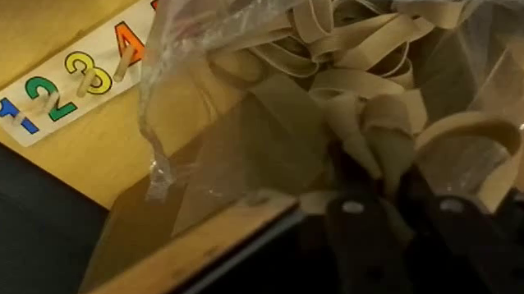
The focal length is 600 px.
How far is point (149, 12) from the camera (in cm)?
43.6
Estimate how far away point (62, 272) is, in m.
0.54
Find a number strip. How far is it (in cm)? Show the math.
Location: (71, 80)
Opposite edges: (66, 48), (103, 103)
Apparent size = sqrt((103 - 66)^2 + (103 - 48)^2) = 66 px
True size: about 5.3 cm
Depth = focal length * true size / apparent size = 600 * 5.3 / 66 = 48.2 cm
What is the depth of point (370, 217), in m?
0.12
